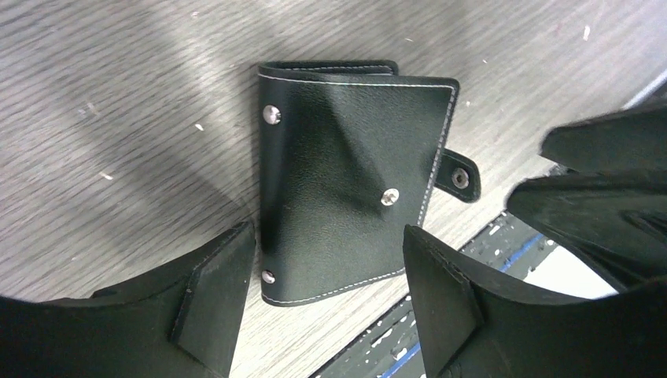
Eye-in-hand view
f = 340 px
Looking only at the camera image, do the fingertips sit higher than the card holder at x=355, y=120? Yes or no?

No

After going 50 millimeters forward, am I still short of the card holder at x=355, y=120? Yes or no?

No

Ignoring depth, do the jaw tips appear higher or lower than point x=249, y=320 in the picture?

Higher

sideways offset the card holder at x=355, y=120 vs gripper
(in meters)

right: 0.011

